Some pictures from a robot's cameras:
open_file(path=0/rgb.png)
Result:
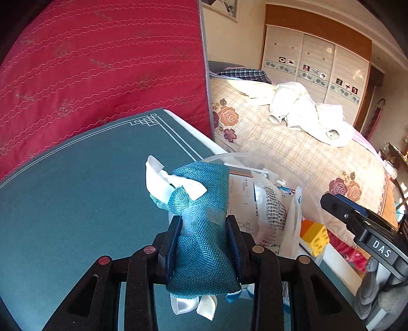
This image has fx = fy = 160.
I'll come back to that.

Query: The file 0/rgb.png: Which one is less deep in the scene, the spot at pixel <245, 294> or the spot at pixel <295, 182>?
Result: The spot at pixel <245, 294>.
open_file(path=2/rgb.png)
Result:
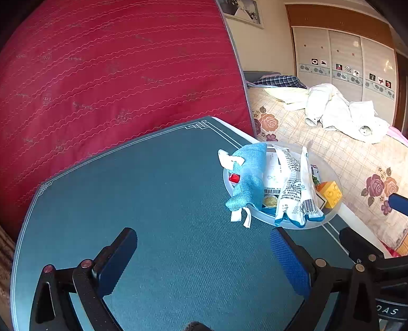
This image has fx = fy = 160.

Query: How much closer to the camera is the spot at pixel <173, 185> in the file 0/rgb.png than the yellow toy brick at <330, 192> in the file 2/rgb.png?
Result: 81 mm.
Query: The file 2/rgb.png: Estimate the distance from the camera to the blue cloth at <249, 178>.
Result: 207 mm.
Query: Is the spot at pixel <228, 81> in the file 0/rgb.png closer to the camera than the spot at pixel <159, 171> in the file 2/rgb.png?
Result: Nope.
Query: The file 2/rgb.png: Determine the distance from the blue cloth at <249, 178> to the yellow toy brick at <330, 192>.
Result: 135 mm.
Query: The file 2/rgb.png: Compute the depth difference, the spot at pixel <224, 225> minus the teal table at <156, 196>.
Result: -70 mm.
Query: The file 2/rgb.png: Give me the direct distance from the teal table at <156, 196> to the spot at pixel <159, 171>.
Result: 80 mm.
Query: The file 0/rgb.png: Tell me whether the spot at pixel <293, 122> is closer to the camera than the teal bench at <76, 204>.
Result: Nope.
